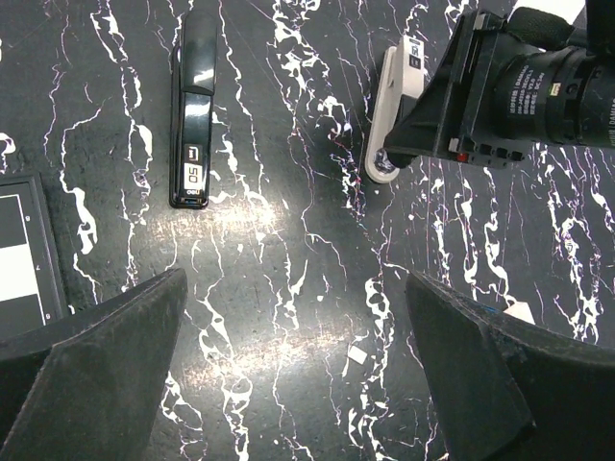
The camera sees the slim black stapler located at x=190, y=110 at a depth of 0.287 m.
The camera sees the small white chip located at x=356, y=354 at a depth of 0.369 m.
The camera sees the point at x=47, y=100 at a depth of 0.294 m.
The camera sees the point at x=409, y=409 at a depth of 0.385 m.
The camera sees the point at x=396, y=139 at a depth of 0.331 m.
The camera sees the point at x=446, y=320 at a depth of 0.109 m.
